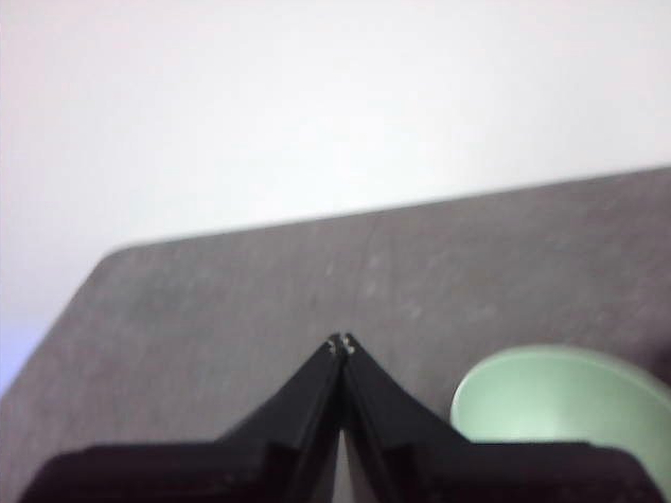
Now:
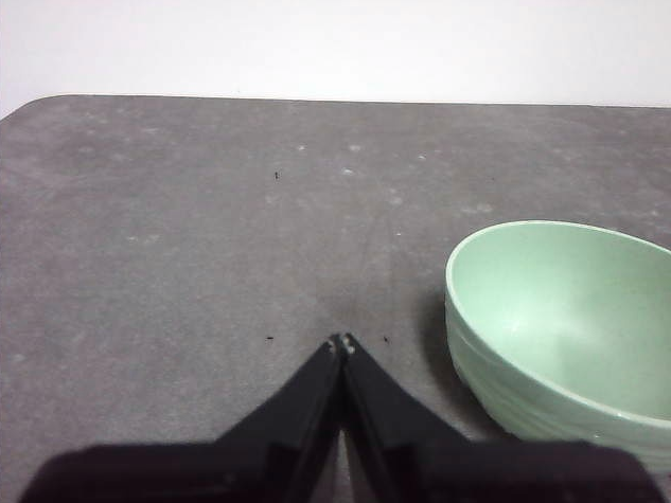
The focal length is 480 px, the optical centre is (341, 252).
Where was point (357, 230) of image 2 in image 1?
[384, 351]
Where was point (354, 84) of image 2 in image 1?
[366, 197]
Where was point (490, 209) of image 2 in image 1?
[492, 312]
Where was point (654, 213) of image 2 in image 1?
[636, 296]
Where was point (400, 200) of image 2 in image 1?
[417, 313]
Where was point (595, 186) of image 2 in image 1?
[584, 273]
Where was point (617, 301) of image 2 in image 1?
[590, 407]
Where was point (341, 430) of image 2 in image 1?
on the gripper
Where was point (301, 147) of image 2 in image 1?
[328, 270]
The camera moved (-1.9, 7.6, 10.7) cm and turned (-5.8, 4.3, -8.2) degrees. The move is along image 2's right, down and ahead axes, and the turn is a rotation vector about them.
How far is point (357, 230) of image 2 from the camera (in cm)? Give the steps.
Match in image 1: (384, 351)
Lens distortion: small
Without the rotation = (384, 351) rotated by (5.8, -4.3, 8.2) degrees = (337, 304)
Disparity in y = 304 - 230 = 74 px
Pixels from centre = 304 - 252 = 52 px
Depth = (focal length · move down - pixels from centre · move ahead) / disparity = (480 · 7.6 - 52 · 10.7) / 74 = (3648 - 556.4) / 74 = 3091.6 / 74 = 41.8 cm
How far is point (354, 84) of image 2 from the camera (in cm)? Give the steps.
Match in image 1: (366, 197)
Lens distortion: small
Without the rotation = (366, 197) rotated by (5.8, -4.3, 8.2) degrees = (341, 149)
Disparity in y = 149 - 84 = 65 px
Pixels from centre = 149 - 252 = -103 px
Depth = (focal length · move down - pixels from centre · move ahead) / disparity = (480 · 7.6 - (-103) · 10.7) / 65 = (3648 - (-1102.1)) / 65 = 4750.1 / 65 = 73.1 cm
